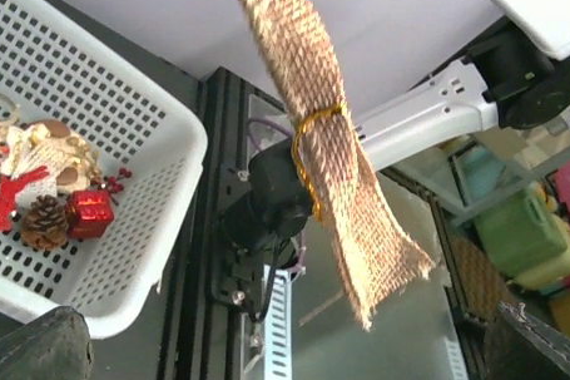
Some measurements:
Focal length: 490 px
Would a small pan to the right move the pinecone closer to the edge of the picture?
Yes.

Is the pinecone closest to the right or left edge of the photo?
Left.

